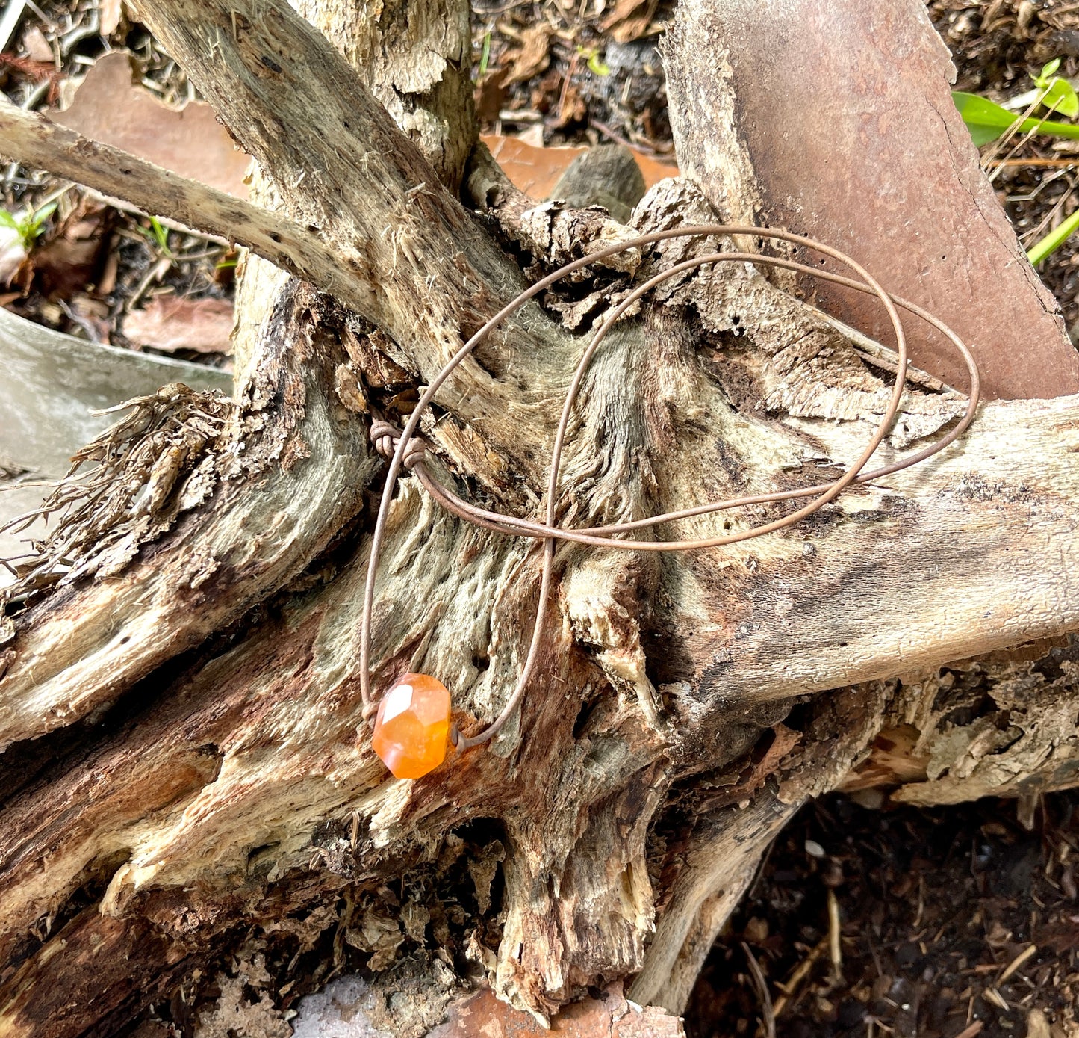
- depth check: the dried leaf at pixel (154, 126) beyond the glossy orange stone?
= yes
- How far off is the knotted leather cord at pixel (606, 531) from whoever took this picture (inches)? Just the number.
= 11.3
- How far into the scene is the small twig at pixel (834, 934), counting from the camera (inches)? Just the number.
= 15.4
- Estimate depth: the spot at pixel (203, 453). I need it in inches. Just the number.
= 11.8
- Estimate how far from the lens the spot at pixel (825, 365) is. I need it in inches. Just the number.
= 12.3
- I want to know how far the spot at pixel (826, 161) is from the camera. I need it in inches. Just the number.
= 13.7
